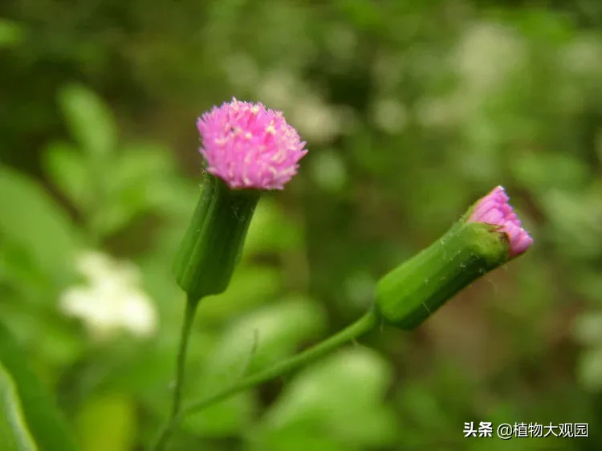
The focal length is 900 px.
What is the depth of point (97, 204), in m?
0.137
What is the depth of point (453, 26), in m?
0.158
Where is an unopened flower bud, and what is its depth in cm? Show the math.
Position in the image: (452, 262)
Opposite edges: (381, 316), (514, 213)
Apparent span = √((514 - 381)² + (316 - 213)²) = 168 px
Physical span ≈ 1.4 cm
Distance = focal length · physical span / apparent span = 900 · 1.4 / 168 = 7.5 cm
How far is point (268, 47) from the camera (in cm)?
16.4
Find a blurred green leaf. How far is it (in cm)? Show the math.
Position in the image: (337, 402)
Opposite edges: (262, 420), (385, 389)
Apparent span = √((385 - 262)² + (420 - 389)²) = 127 px
Physical span ≈ 1.9 cm
Distance = focal length · physical span / apparent span = 900 · 1.9 / 127 = 13.5 cm
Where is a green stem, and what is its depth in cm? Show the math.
Position in the image: (290, 362)
Opposite edges: (176, 420), (377, 318)
Apparent span = √((377 - 176)² + (420 - 318)²) = 225 px
Physical span ≈ 1.9 cm
Distance = focal length · physical span / apparent span = 900 · 1.9 / 225 = 7.6 cm
